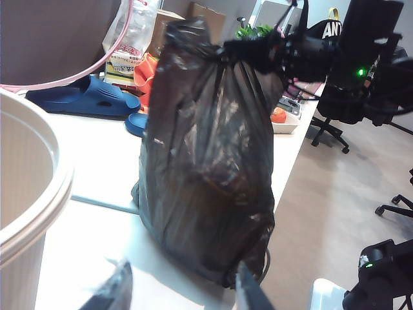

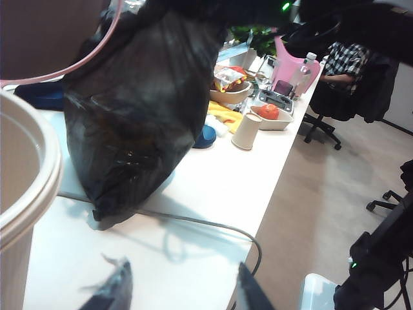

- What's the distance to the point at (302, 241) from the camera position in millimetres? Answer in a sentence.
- Looking through the camera, the point at (302, 241) is about 1796 millimetres away.
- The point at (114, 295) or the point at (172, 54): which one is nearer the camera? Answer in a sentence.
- Depth-wise, of the point at (114, 295) and the point at (172, 54), the nearer is the point at (114, 295).
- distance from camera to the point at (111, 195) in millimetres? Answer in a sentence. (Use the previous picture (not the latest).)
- The range from the camera to the point at (111, 195) is 573 millimetres.
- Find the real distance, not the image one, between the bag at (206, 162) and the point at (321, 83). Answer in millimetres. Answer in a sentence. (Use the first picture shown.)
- distance from the bag at (206, 162) to the point at (321, 83) is roughly 196 millimetres
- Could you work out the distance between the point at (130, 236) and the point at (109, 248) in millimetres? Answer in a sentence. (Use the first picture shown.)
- The point at (130, 236) and the point at (109, 248) are 43 millimetres apart.
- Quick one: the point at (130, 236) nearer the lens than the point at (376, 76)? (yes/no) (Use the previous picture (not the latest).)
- No.
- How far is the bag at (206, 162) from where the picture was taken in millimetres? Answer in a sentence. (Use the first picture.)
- The distance between the lens and the bag at (206, 162) is 380 millimetres.
